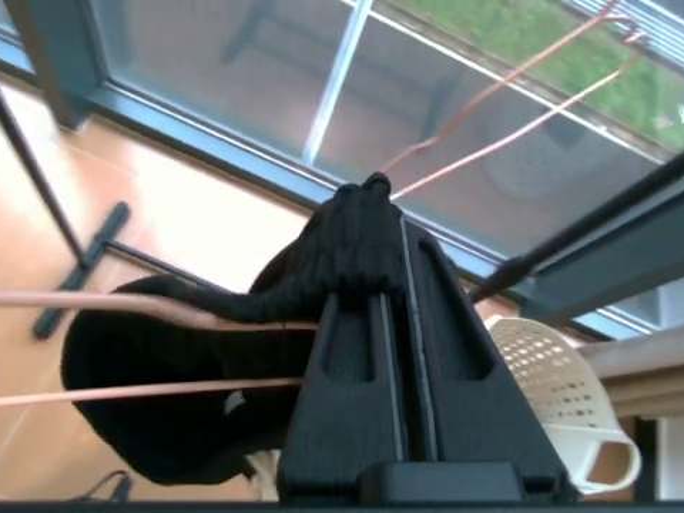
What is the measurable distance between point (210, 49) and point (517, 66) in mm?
729

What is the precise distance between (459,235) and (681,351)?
652 millimetres

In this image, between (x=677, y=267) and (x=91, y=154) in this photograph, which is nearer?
(x=677, y=267)

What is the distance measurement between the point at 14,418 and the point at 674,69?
1508 millimetres

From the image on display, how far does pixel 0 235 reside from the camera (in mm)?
1169

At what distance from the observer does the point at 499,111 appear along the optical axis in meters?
1.00

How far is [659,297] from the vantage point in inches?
55.86

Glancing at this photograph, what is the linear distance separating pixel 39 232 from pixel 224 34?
0.70 m

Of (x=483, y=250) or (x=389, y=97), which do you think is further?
(x=483, y=250)

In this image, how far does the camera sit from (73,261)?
1191mm

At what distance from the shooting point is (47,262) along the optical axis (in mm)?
1173

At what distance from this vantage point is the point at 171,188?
4.404 ft

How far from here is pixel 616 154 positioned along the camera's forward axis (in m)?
0.99

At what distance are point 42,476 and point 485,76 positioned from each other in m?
1.27

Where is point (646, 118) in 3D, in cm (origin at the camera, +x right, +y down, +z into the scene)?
(61.0, -27.6, 89.1)

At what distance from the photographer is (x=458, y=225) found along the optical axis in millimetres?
1408

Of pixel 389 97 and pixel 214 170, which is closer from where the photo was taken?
pixel 389 97

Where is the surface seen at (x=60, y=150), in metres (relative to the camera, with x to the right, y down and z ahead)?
(-0.795, -0.300, 1.303)

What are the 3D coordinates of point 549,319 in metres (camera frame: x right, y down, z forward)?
(0.609, 0.186, 1.323)

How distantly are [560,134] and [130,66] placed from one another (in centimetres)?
114.7

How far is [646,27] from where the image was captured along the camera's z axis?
0.74 meters
